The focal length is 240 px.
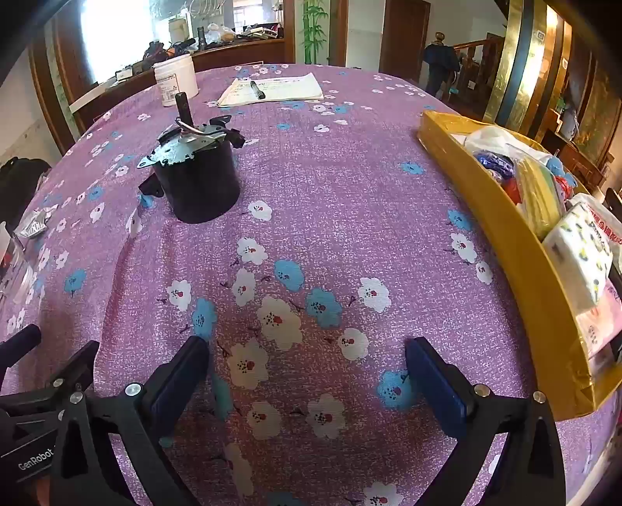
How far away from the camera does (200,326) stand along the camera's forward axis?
11.7 centimetres

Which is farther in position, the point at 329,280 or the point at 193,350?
the point at 329,280

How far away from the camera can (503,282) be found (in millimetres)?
130

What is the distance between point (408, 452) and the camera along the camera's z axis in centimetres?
8.0

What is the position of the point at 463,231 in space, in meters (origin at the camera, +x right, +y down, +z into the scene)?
(0.122, -0.029, 0.155)

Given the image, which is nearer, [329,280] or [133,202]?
[329,280]

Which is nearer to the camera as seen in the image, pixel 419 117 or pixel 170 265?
pixel 170 265

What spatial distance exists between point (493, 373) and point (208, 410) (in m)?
0.156

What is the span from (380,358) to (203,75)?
70.3cm

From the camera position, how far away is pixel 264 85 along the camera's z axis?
360 mm

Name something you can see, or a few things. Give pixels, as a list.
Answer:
- yellow box [517, 249]
- white plastic bag [502, 142]
- yellow cloth [539, 195]

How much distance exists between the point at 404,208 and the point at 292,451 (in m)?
0.173

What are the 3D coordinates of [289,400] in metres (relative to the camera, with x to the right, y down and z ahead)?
(-0.008, 0.061, 0.098)

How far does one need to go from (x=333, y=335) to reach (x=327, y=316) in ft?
0.036

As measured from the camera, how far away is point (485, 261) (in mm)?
140

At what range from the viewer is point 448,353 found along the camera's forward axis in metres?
0.107

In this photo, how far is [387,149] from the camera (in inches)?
8.57

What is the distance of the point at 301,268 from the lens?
13.8 centimetres
